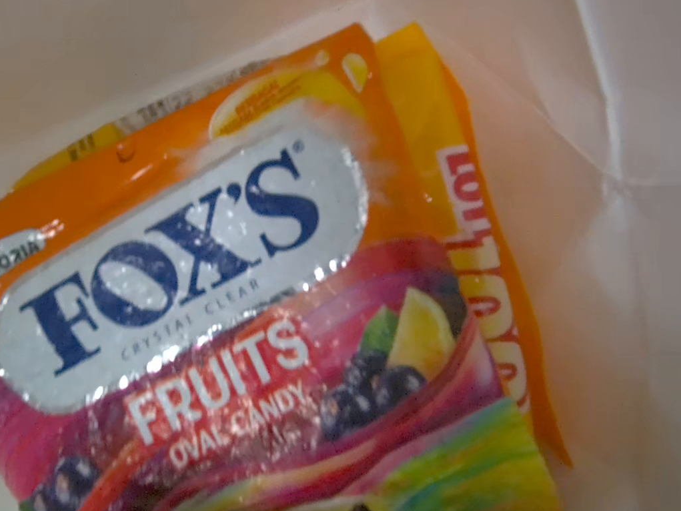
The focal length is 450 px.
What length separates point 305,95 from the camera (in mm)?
108

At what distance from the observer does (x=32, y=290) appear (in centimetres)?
9.2

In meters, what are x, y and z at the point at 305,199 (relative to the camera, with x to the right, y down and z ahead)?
(-0.009, -0.012, 0.108)

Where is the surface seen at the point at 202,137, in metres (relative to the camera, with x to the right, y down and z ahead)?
(-0.033, -0.026, 0.101)

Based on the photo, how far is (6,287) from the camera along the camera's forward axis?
91mm

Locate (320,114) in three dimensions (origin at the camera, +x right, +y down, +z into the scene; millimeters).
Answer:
(-6, -31, 109)

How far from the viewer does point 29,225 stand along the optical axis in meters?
0.092

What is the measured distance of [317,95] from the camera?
10.9 centimetres

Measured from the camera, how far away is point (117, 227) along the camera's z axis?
97 millimetres

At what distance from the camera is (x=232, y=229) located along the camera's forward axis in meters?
0.103

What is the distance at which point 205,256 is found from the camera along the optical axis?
10.2 centimetres

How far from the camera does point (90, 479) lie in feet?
0.311
